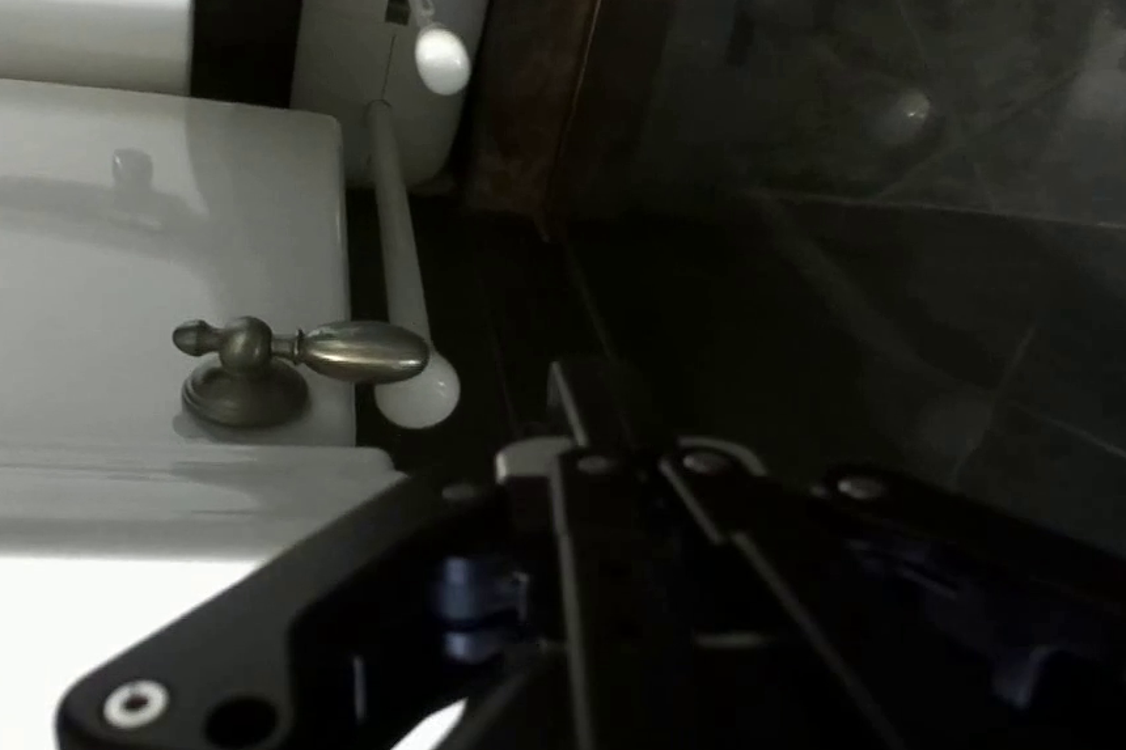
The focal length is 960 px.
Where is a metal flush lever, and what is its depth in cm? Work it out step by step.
Position in the image: (244, 392)
Edge pixels: (195, 372), (420, 372)
Apparent size = 420 - 195 = 225 px
Physical size: about 7.8 cm
Distance = focal length * physical size / apparent size = 960 * 7.8 / 225 = 33.3 cm
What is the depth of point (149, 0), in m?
0.58
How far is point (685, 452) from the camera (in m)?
0.13
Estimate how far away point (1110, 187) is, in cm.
76.3
